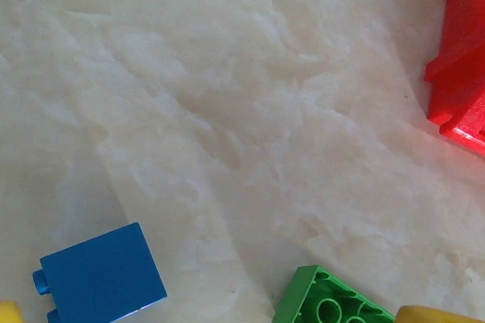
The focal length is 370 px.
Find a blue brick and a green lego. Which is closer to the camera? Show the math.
Blue brick: pixel (101, 279), depth ≈ 13.7 cm
Green lego: pixel (320, 309), depth ≈ 17.7 cm
Comparison: 13.7 < 17.7
Closer: blue brick
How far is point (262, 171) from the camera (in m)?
0.201
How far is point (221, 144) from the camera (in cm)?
19.9
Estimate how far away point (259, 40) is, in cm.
22.2
